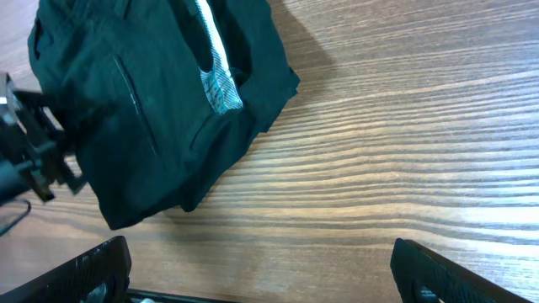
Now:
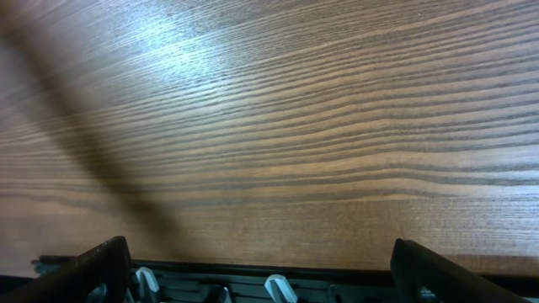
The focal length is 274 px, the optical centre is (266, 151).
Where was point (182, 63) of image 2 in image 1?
hidden
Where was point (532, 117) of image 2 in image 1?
[536, 180]
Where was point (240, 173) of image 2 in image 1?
[253, 212]
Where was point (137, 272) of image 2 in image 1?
[142, 302]
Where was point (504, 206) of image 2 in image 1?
[512, 264]
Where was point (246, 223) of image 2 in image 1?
[255, 261]
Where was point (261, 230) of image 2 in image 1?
[269, 269]
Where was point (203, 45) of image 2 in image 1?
hidden
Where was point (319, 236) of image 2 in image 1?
[327, 279]
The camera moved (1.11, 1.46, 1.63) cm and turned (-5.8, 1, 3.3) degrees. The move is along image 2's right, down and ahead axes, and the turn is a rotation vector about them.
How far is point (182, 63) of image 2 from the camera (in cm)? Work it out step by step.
Match in image 1: hidden, so can't triangulate
Depth by eye ≈ 28.3 cm
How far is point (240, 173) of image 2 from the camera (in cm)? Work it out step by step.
Match in image 1: (253, 212)
Lens distortion: small
Corrected for the turn = (253, 212) rotated by (5.8, -1, -3.3) degrees = (251, 184)
Disparity in x = 251 - 240 = 11 px
Pixels from centre = 251 - 266 = -15 px
Depth = (focal length × move right - pixels from centre × move ahead) / disparity = (274 × 1.11 - (-15) × 1.63) / 11 = (304.14 - (-24.45)) / 11 = 328.59 / 11 = 29.9 cm
